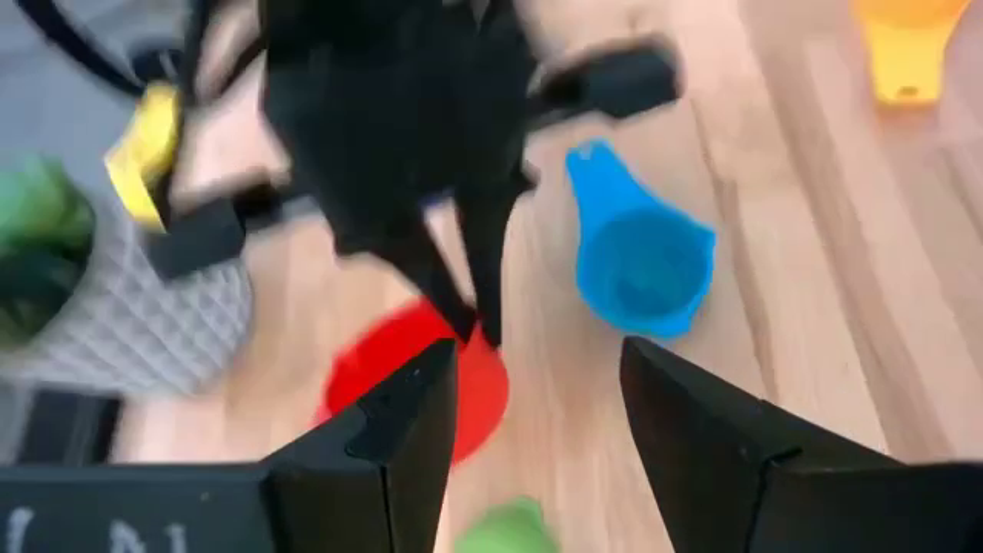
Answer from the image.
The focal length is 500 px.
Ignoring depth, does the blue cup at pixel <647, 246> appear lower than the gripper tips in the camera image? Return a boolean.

false

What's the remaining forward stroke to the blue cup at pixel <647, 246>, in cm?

~19.0cm

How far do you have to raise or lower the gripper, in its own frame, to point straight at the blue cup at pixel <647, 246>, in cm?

2.6cm down

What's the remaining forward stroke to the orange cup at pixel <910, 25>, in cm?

~24.6cm

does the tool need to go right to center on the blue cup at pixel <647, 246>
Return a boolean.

true

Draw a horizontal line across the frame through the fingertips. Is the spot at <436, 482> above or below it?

below

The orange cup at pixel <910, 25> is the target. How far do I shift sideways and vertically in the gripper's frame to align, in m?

0.246m to the right, 0.100m up

